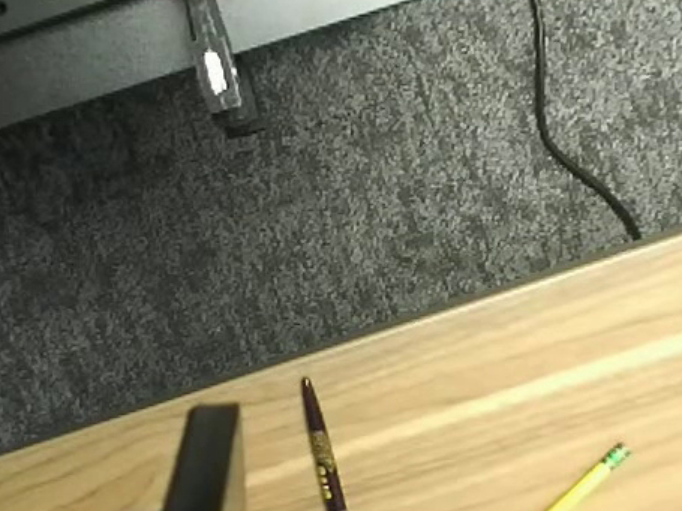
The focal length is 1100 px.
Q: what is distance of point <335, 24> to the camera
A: 0.55m
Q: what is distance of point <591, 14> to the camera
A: 1.32m
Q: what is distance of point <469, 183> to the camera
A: 1.34m
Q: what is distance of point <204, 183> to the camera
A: 1.34m
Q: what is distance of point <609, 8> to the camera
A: 1.32m
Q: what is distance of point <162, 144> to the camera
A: 1.34m
